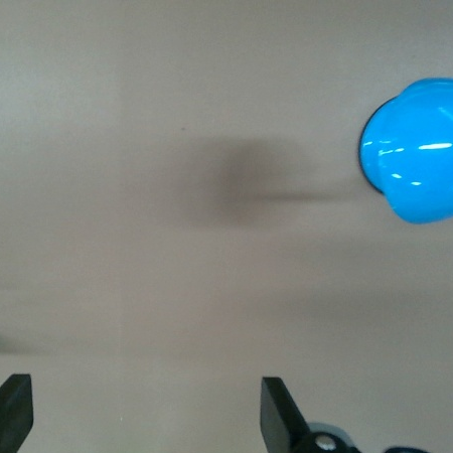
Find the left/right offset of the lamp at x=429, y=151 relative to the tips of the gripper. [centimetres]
Close to 20.2 cm right.

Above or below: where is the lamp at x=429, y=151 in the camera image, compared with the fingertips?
The lamp at x=429, y=151 appears above the fingertips in the camera image.

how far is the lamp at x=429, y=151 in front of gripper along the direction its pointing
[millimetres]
Still 138 mm.

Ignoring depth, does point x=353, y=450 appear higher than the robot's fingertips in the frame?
No.

